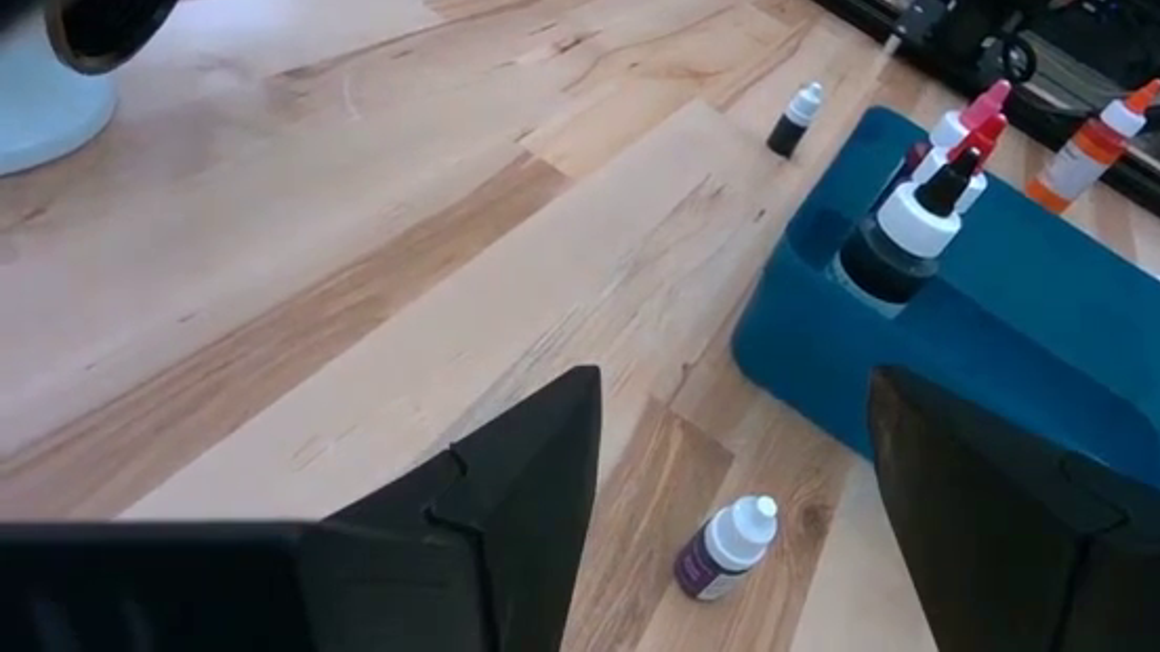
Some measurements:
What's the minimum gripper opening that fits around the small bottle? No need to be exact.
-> 2 centimetres
